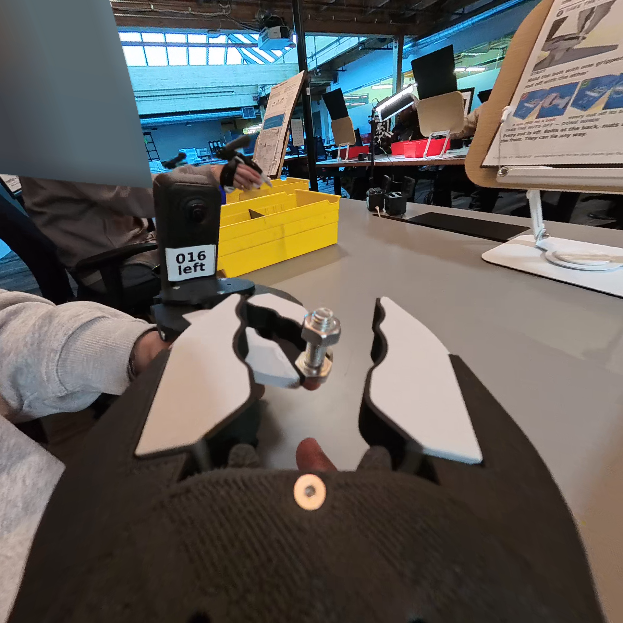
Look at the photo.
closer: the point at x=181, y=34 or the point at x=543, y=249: the point at x=543, y=249
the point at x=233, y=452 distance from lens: 6.0 cm
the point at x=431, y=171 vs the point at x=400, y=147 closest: the point at x=431, y=171
